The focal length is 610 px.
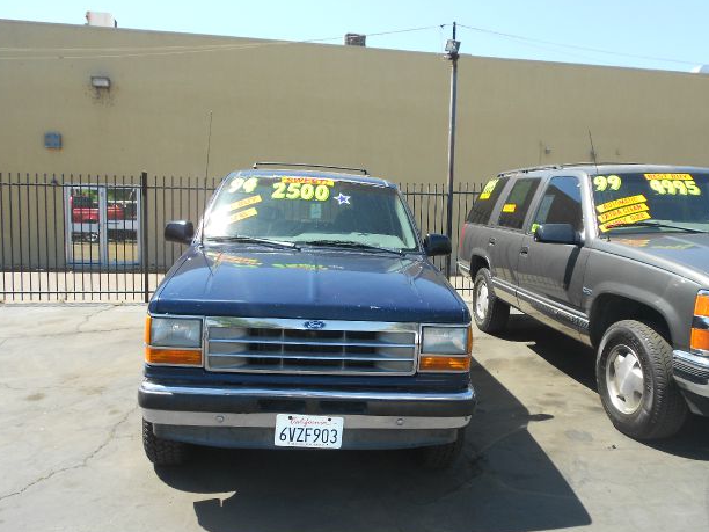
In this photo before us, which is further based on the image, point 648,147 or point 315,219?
point 648,147

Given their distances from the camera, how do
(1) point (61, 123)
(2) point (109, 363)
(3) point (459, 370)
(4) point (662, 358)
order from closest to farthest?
1. (3) point (459, 370)
2. (4) point (662, 358)
3. (2) point (109, 363)
4. (1) point (61, 123)

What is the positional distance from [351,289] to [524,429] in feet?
6.81

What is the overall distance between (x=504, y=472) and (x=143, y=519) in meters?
2.14

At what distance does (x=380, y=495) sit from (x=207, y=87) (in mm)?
13244

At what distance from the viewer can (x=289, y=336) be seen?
3.12 meters

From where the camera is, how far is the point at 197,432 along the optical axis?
3098mm

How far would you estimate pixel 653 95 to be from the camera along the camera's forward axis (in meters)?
16.8

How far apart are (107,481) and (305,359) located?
4.97ft

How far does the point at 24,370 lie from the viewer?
5.83m

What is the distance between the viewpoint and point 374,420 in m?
3.08

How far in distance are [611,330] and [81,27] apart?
47.3 feet

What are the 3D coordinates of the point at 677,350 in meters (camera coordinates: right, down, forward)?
(2.05, 0.54, 3.85)

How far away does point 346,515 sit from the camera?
3.26 meters

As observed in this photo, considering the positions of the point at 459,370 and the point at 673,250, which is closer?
the point at 459,370

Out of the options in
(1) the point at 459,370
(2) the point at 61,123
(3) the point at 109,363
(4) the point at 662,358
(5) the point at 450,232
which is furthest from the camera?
(2) the point at 61,123

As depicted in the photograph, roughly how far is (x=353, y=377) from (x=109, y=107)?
13689 millimetres

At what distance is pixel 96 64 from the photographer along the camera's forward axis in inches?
574

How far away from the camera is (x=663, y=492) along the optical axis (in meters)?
3.59

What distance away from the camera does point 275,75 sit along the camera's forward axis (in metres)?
15.1

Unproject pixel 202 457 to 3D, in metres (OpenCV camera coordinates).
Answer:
(-0.97, 1.22, 3.89)

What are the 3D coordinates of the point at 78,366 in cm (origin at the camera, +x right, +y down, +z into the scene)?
(-271, 99, 600)

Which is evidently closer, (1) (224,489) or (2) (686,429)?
(1) (224,489)
